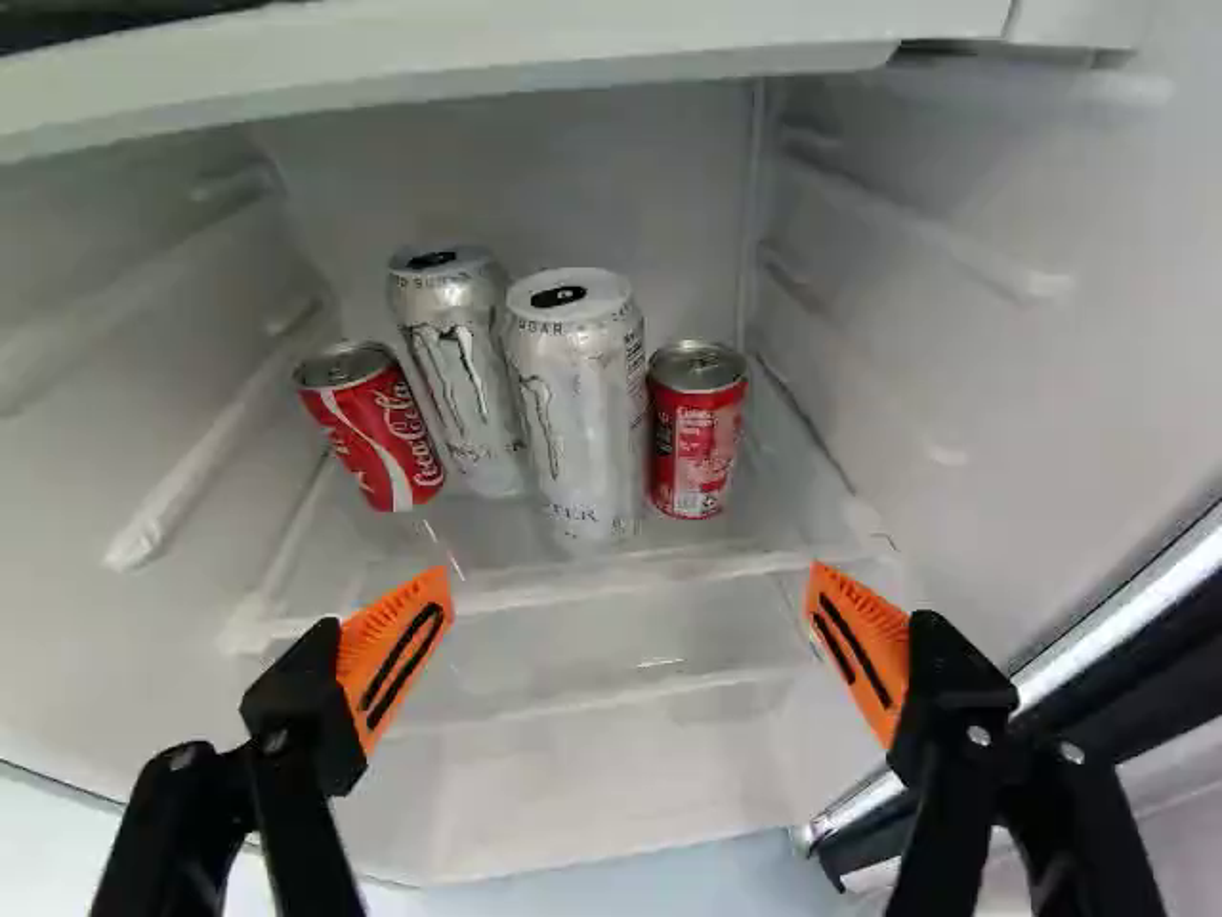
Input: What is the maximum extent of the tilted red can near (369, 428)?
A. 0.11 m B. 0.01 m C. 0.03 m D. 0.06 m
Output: A.
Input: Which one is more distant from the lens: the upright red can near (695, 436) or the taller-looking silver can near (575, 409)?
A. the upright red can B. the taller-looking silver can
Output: A.
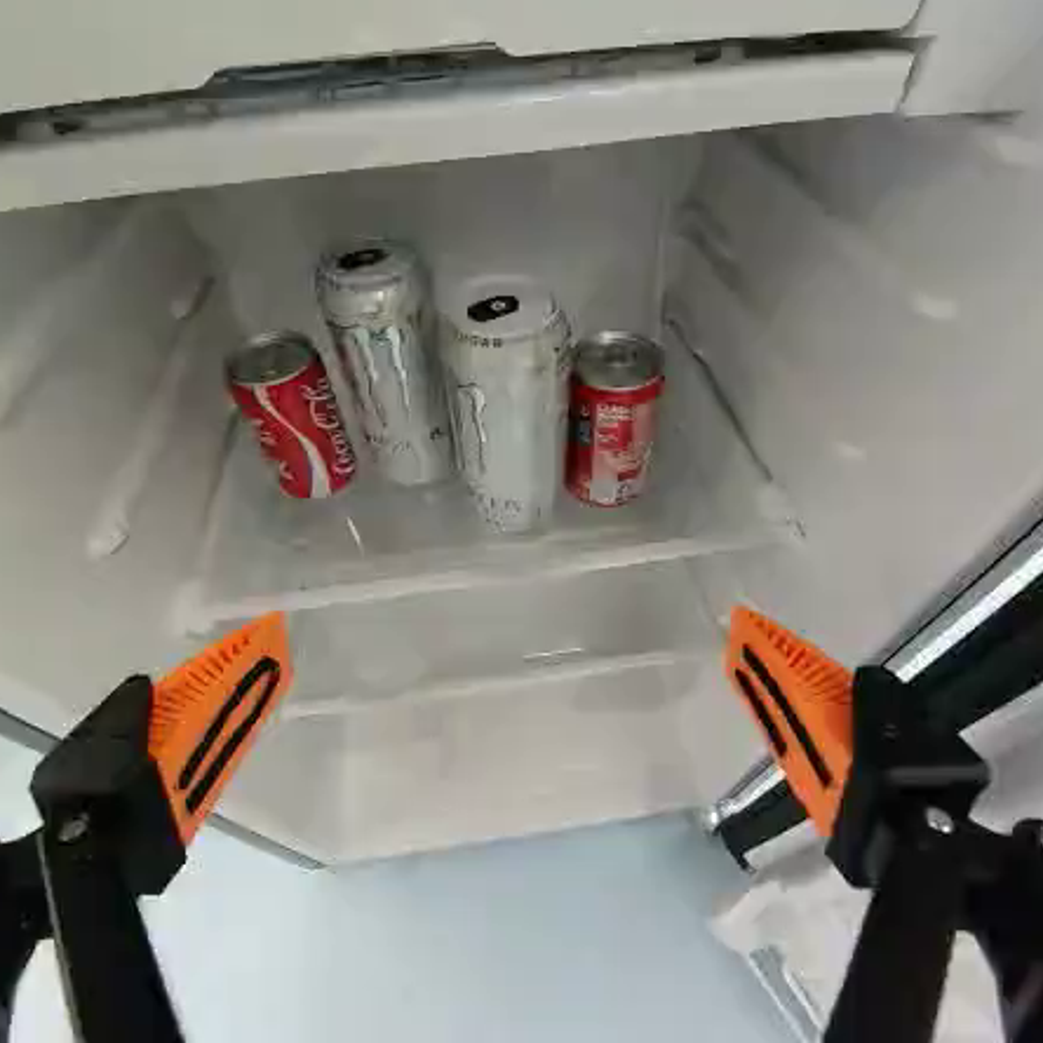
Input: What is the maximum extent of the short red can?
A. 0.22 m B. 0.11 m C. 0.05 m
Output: B.
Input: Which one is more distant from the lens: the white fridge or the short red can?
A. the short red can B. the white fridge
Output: B.
